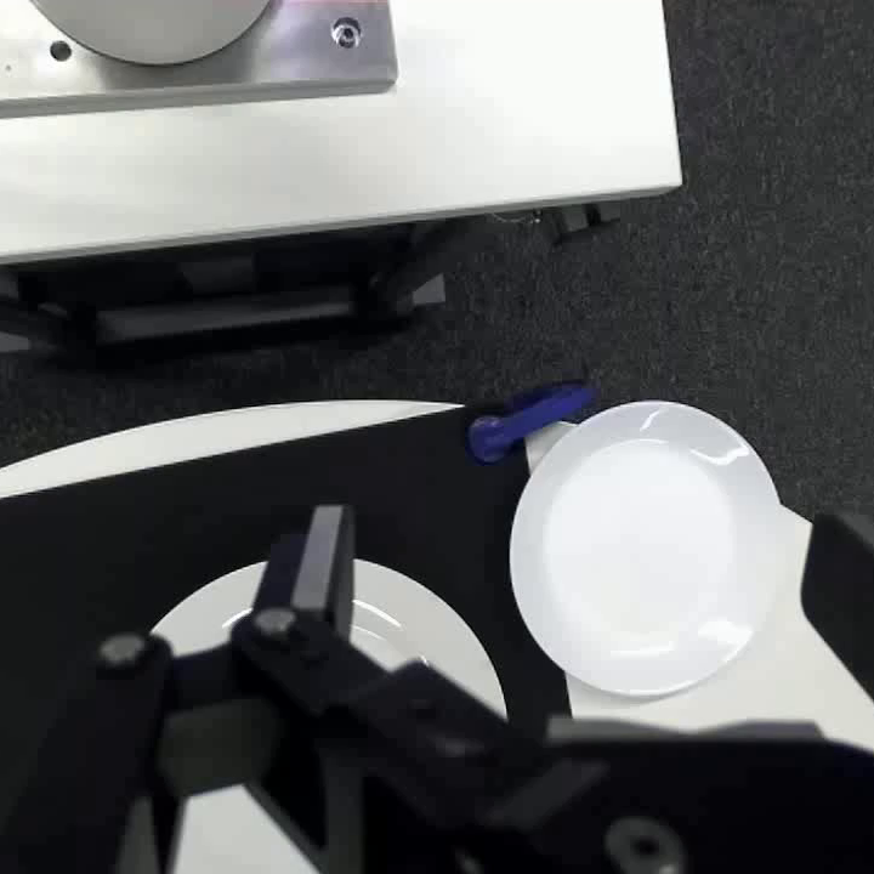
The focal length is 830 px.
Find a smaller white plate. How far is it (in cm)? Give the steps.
Location: (645, 526)
Edges: (636, 694), (652, 402)
Span in the image = sqrt((652 - 636)^2 + (694 - 402)^2) = 292 px
Actual span: about 18.9 cm
Depth = focal length * actual span / span in the image = 830 * 18.9 / 292 = 53.7 cm
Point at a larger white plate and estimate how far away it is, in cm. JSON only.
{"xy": [407, 626], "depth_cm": 50.4}
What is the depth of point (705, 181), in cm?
134.5
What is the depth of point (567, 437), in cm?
51.2
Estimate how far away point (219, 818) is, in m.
0.484
